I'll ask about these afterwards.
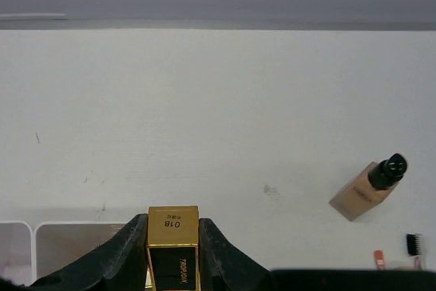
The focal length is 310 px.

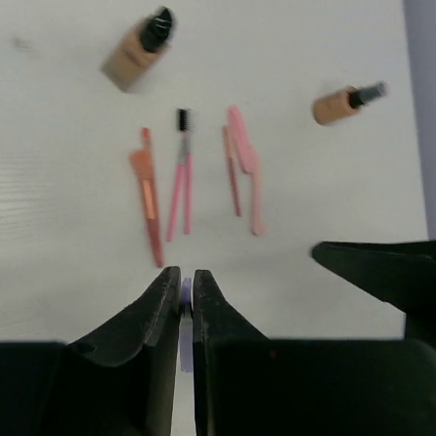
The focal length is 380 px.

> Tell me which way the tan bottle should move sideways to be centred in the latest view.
Right
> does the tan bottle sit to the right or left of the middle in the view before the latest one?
Right
